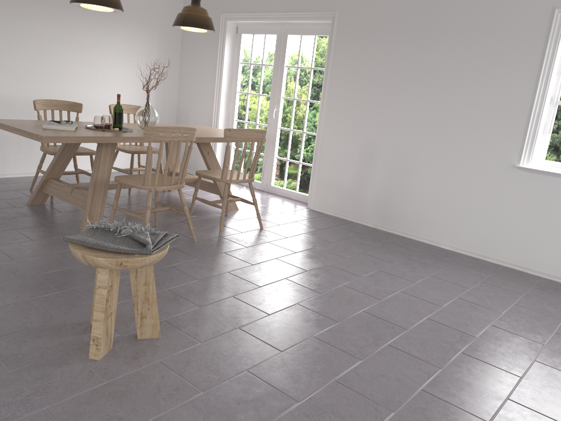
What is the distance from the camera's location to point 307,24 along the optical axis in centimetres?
546

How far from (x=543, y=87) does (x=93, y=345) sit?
3731mm

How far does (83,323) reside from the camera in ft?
7.92

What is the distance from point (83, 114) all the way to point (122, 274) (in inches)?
133

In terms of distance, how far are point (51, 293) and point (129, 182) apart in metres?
1.11

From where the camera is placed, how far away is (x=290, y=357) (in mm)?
2325

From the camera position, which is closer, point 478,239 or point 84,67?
point 478,239

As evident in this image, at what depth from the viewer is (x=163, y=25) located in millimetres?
6283

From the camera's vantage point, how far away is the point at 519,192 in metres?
4.04

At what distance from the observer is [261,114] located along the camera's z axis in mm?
6048

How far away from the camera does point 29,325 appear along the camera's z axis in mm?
2337

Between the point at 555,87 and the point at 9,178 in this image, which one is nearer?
the point at 555,87

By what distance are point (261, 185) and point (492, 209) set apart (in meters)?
2.88

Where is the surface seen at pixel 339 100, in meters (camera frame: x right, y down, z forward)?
(0.61, -1.15, 5.05)

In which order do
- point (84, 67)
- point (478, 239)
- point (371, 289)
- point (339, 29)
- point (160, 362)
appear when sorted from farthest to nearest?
point (84, 67) → point (339, 29) → point (478, 239) → point (371, 289) → point (160, 362)

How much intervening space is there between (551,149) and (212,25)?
10.5ft

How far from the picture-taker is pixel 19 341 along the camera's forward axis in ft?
7.20

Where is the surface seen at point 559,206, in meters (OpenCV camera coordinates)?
(2.22, -0.03, 3.86)

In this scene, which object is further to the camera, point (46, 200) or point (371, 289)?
point (46, 200)

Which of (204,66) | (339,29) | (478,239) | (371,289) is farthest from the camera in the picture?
(204,66)

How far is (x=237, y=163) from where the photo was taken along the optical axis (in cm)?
641

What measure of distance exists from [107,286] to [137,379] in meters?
0.41

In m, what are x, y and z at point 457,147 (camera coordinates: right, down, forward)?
(1.58, -0.56, 4.32)
